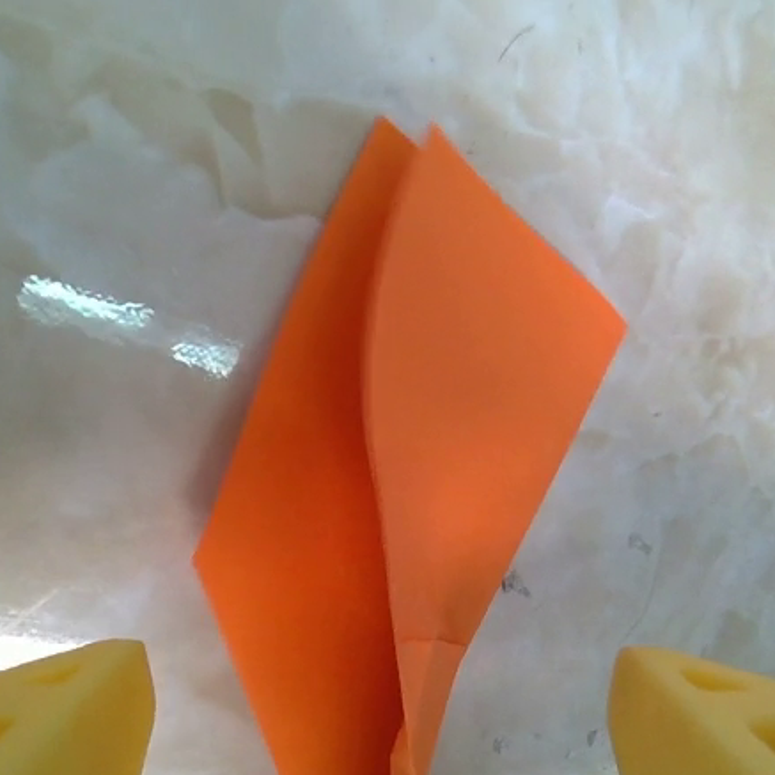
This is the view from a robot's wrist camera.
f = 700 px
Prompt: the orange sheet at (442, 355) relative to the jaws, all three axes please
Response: Right by 0.014 meters, up by 0.013 meters and forward by 0.088 meters.

